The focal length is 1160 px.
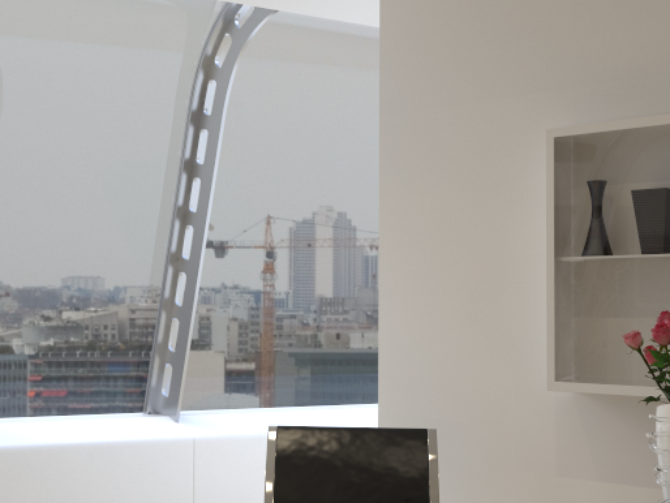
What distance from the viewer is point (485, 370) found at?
4.50 meters

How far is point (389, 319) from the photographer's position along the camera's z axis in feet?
15.8

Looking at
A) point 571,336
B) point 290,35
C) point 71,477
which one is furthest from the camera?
point 290,35

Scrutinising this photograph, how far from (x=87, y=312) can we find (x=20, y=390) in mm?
613

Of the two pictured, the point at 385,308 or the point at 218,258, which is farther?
the point at 218,258

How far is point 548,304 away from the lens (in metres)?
4.14

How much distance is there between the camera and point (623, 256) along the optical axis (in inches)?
156

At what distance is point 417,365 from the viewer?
185 inches

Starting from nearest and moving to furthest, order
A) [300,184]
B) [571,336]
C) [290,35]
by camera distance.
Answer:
1. [571,336]
2. [290,35]
3. [300,184]

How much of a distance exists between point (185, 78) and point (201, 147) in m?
0.44

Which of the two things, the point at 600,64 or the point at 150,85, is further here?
the point at 150,85

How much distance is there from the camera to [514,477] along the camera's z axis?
4.39 metres

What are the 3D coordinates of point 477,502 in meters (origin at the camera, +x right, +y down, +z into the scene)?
(0.54, 0.96, 4.49)

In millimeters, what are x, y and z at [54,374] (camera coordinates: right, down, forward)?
(-1691, 743, 6849)

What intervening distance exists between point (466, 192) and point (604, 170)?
0.70 metres

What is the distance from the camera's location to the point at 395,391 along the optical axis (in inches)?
188

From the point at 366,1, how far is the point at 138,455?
291 centimetres

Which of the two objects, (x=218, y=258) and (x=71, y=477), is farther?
(x=218, y=258)

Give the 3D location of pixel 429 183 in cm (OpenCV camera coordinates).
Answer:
(38, -28, 471)

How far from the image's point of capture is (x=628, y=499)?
13.4 feet

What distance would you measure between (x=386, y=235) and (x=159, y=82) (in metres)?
2.48

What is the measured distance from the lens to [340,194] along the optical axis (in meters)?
7.72

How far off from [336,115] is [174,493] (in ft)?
8.61
